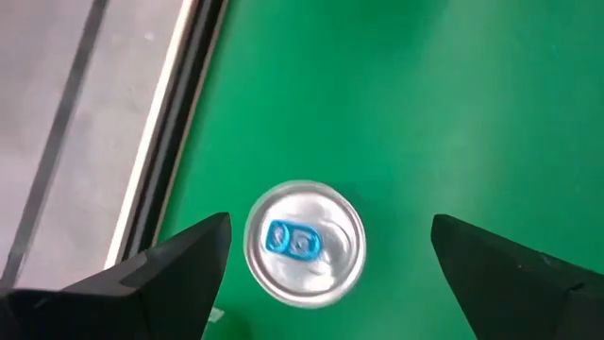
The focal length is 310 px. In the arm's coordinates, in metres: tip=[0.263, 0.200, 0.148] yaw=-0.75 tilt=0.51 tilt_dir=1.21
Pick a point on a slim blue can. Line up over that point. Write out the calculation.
Slim blue can: pixel (304, 242)
Where the gripper would land: (336, 224)
Gap right in the picture ~ -0.014 m
Gap up in the picture ~ -0.007 m
Picture right, in the arm's axes = (cos(yaw), sin(yaw)) = (cos(-0.75), sin(-0.75)) = (0.732, -0.682)
Picture up, in the arm's axes = (-sin(yaw), cos(yaw)) = (0.682, 0.732)
Move = gap right * picture right + gap up * picture up = -0.014 * (0.732, -0.682) + (-0.007) * (0.682, 0.732) = (-0.015, 0.004) m
Goal = tip + move = (0.263, 0.200) + (-0.015, 0.004) = (0.248, 0.204) m
Length of the move = sqrt((-0.015)**2 + 0.004**2) = 0.016 m
Lined up before moving (within 0.02 m)? 0.016 < 0.02, so yes
